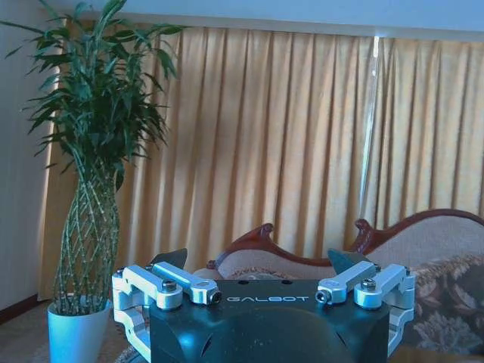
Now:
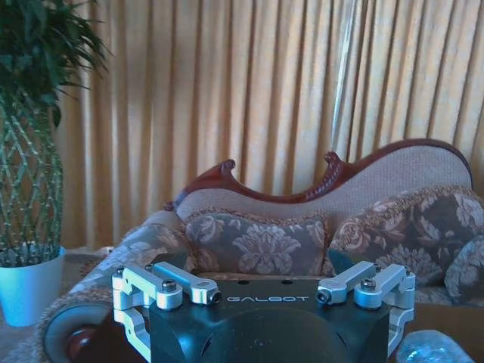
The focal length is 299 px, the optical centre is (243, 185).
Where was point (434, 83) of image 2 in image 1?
[454, 158]
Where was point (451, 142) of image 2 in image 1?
[476, 213]
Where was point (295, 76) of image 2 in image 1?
[324, 149]
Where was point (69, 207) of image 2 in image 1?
hidden
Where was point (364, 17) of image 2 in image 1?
[385, 101]
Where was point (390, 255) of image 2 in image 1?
[428, 323]
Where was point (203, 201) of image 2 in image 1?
[244, 261]
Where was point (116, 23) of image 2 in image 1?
[171, 104]
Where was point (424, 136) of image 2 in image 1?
[449, 206]
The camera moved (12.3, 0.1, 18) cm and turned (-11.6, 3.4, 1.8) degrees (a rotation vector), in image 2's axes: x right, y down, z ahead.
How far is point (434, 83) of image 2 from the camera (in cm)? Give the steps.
In image 1: (454, 158)
Lens distortion: small
Without the rotation = (454, 158) rotated by (11.6, -3.4, -1.8) degrees = (434, 91)
Disparity in y = 91 - 83 = 8 px, too small to triangulate
Estimated depth ≈ 209.6 cm
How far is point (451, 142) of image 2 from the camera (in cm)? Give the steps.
In image 1: (476, 213)
Lens distortion: small
Without the rotation = (476, 213) rotated by (11.6, -3.4, -1.8) degrees = (449, 146)
Disparity in y = 146 - 142 = 4 px, too small to triangulate
Estimated depth ≈ 213.6 cm
